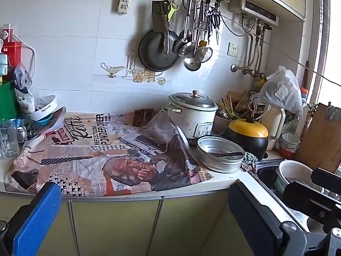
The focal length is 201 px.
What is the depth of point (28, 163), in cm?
65.2
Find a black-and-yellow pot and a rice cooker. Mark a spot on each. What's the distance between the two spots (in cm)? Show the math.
Black-and-yellow pot: pixel (248, 132), depth ≈ 89.7 cm
Rice cooker: pixel (191, 112), depth ≈ 90.0 cm
Gap in the image plane ≈ 30.8 cm
Depth gap = 90.0 - 89.7 = 0.3 cm
Straight-line distance = √(gap in the image plane² + depth gap²) = √(30.8² + 0.3²) = 30.8 cm
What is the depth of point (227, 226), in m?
0.800
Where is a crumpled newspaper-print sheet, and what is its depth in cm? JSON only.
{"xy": [111, 158], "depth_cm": 78.7}
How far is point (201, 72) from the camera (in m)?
1.157
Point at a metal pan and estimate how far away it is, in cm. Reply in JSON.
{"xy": [220, 149], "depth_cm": 94.2}
